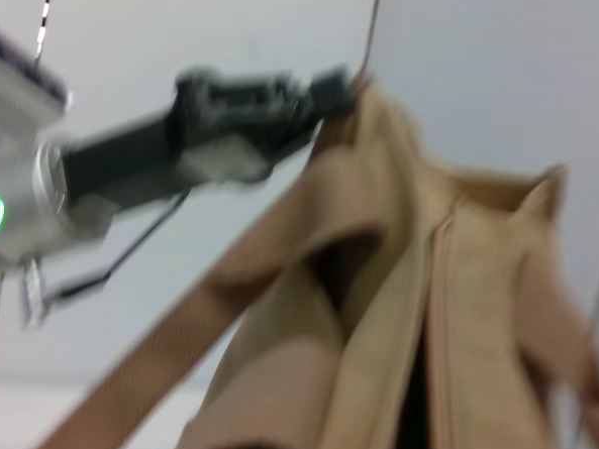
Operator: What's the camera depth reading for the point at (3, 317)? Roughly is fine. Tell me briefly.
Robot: Roughly 0.71 metres.
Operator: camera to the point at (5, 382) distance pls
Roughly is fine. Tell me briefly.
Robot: Roughly 0.72 metres.
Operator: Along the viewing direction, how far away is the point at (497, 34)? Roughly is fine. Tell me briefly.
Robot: Maybe 0.65 metres.
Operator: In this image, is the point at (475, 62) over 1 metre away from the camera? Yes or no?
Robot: No.
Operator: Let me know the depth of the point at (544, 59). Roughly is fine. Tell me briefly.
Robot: Maybe 0.60 metres.
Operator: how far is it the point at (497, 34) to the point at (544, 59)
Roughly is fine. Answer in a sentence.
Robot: That's roughly 0.07 metres.
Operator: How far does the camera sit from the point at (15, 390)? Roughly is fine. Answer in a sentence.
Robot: The depth is 0.73 metres.
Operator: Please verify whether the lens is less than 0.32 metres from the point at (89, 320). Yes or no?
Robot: No.
